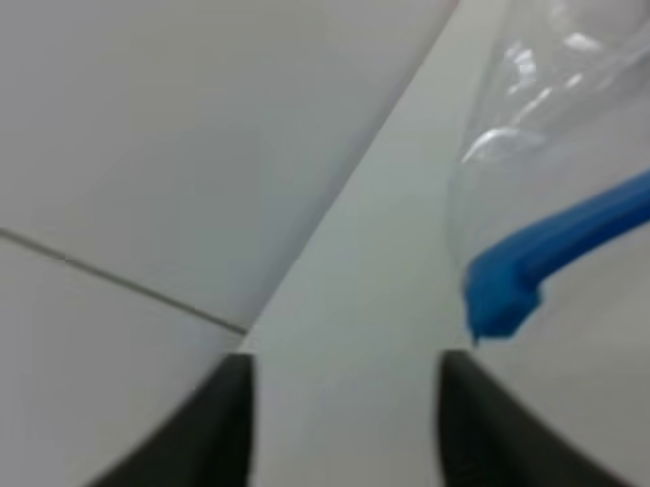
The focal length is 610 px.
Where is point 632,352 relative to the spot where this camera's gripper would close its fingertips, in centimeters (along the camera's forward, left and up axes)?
(3.9, -7.5, 0.3)

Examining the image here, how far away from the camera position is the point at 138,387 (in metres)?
0.390

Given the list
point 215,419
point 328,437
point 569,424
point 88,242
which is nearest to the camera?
point 215,419

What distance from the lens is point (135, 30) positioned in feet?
1.067

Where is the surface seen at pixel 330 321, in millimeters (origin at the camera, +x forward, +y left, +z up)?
(280, 0, -34)

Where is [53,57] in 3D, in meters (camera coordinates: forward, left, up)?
(0.318, 0.142, 0.097)

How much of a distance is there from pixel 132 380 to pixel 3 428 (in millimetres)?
77

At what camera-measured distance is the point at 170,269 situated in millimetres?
361

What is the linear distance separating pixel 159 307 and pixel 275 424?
13.4 cm

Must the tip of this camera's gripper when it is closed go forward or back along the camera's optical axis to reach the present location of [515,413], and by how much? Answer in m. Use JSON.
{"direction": "back", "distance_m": 0.029}

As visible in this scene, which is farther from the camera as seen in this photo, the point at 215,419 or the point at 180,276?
the point at 180,276

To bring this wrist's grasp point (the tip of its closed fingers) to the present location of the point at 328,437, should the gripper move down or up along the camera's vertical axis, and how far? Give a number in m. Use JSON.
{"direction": "down", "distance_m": 0.045}

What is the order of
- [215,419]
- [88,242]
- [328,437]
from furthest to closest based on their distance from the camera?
[88,242] > [328,437] > [215,419]

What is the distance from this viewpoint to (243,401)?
10.7cm

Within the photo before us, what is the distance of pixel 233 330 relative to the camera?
1.256ft

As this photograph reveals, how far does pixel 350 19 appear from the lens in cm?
34.6

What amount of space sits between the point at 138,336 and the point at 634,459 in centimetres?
29.8

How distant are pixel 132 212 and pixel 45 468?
6.85 inches

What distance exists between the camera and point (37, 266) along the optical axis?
345 mm

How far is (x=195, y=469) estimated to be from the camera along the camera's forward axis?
0.081m

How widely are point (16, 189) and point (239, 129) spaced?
121 millimetres

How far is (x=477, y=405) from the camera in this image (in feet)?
0.324

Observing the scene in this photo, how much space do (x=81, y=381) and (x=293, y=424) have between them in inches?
6.84

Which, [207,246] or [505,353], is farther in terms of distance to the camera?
[207,246]

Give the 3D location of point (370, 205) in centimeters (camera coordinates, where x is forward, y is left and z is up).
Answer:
(29.6, -1.9, 2.0)

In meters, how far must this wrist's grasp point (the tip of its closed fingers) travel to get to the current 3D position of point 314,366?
0.153

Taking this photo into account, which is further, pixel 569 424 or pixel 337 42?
pixel 337 42
